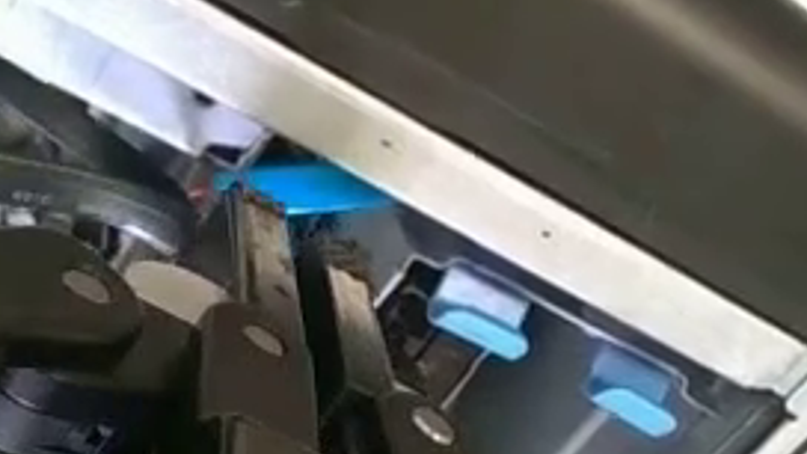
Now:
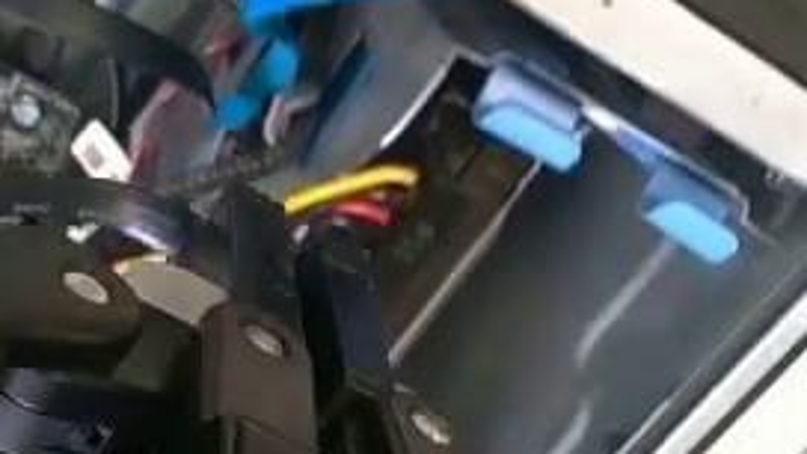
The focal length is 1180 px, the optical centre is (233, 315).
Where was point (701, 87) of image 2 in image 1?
[635, 303]
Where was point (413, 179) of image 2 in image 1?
hidden
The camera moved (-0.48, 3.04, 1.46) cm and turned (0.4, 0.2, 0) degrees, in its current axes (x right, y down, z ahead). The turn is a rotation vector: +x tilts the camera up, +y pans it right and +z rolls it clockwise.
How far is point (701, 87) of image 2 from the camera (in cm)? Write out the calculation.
Match in image 1: (635, 303)
Lens distortion: small
Corrected for the turn = (635, 303) rotated by (-0.4, -0.2, 0) degrees = (630, 311)
Parallax in y = 311 - 87 = 224 px
Pixels from centre = 311 - 315 = -4 px
Depth = (focal length * move down - pixels from centre * move ahead) / parallax = (1180 * 3.04 - (-4) * 1.46) / 224 = (3587.2 - (-5.84)) / 224 = 3593.04 / 224 = 16.0 cm
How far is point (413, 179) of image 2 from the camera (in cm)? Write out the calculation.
Match in image 1: hidden, so can't triangulate
Estimated depth ≈ 17.8 cm
